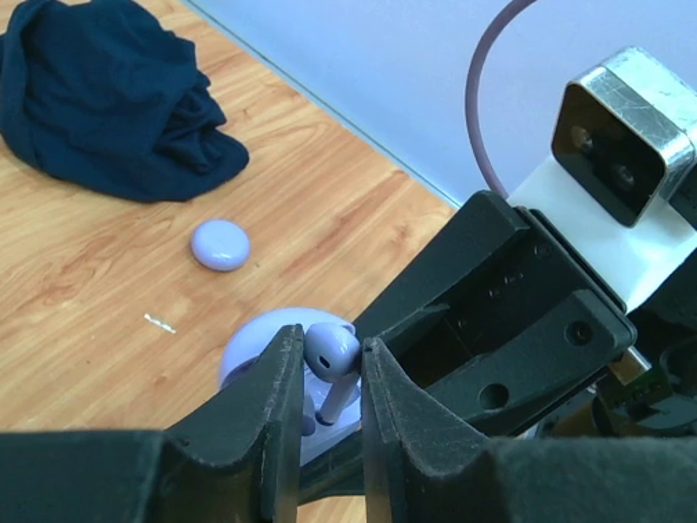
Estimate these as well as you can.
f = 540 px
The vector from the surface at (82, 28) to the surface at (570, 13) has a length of 19.1 inches.
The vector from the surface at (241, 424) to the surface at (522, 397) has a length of 4.4 inches.
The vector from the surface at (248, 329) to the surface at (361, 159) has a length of 20.6 inches.
